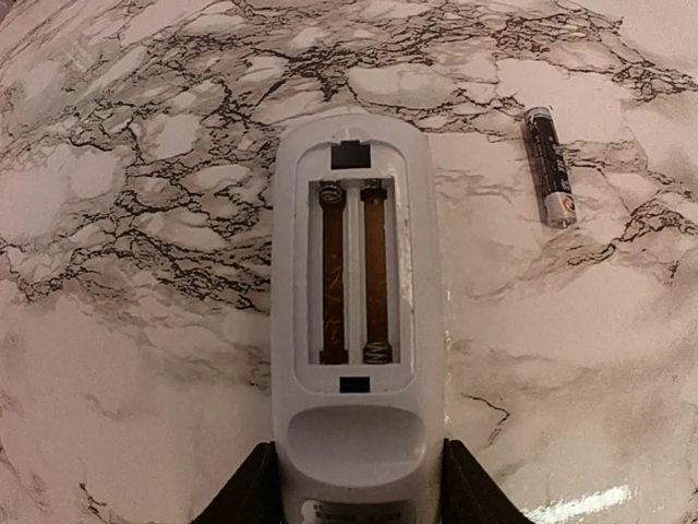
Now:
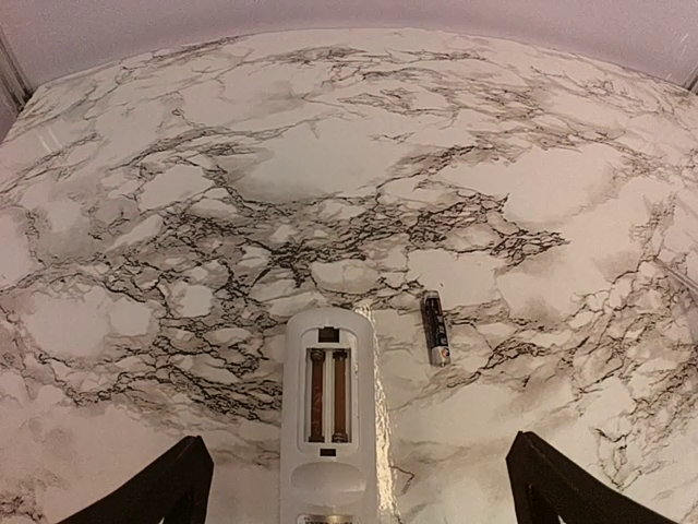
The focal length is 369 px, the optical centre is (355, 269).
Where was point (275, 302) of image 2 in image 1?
[290, 123]
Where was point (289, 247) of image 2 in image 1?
[316, 52]
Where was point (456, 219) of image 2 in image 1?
[560, 31]
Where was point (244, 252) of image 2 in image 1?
[250, 65]
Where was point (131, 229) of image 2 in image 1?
[108, 69]
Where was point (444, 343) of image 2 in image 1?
[566, 188]
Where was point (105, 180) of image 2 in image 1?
[87, 29]
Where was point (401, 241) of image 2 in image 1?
[486, 46]
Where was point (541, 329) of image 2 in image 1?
[688, 195]
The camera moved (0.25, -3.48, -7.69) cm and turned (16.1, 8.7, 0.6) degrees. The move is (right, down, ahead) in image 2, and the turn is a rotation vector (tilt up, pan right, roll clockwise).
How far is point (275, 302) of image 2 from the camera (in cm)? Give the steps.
Same point in image 1: (290, 123)
Lens distortion: too large to triangulate
Depth: about 20.5 cm
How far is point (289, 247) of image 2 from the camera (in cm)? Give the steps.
Same point in image 1: (316, 52)
Lens distortion: too large to triangulate
Depth: about 22.4 cm
